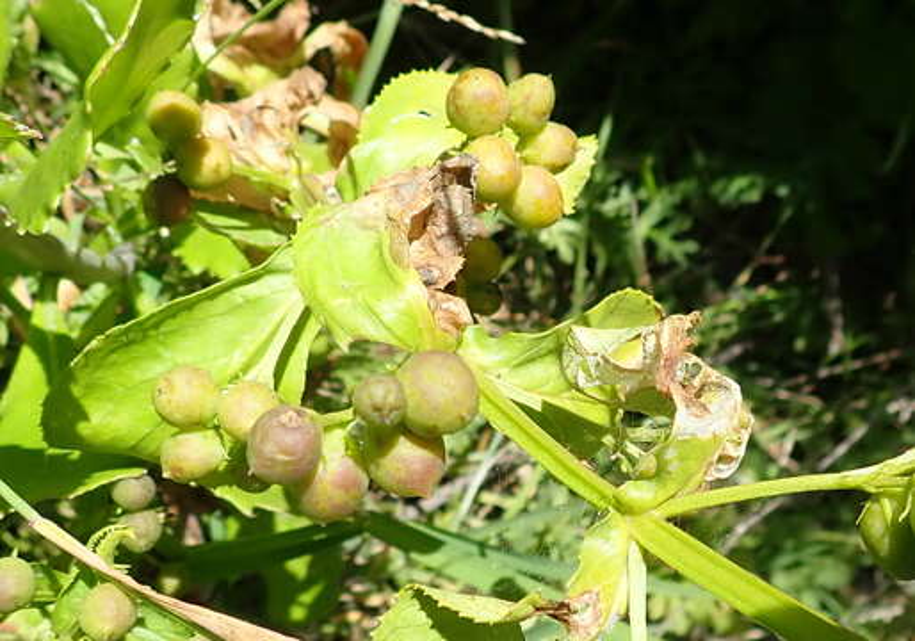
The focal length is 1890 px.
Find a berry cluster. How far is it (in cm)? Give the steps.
Position in the image: (310, 447)
Edges: (164, 444), (474, 415)
Apparent size = √((474 - 164)² + (444 - 415)²) = 311 px
Real size ≈ 2.2 cm
Depth = focal length × real size / apparent size = 1890 × 2.2 / 311 = 13.4 cm
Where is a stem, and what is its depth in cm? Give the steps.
Position in the image: (784, 488)
Edges: (655, 510), (905, 479)
Apparent size = √((905 - 655)² + (510 - 479)²) = 252 px
Real size ≈ 1.7 cm
Depth = focal length × real size / apparent size = 1890 × 1.7 / 252 = 12.8 cm
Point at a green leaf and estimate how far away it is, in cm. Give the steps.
Position in the image: (166, 344)
Edges: (47, 435), (294, 285)
Apparent size = √((294 - 47)² + (435 - 285)²) = 289 px
Real size ≈ 2.3 cm
Depth = focal length × real size / apparent size = 1890 × 2.3 / 289 = 15.0 cm
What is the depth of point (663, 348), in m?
0.14
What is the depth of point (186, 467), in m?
0.14
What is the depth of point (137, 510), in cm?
15.9
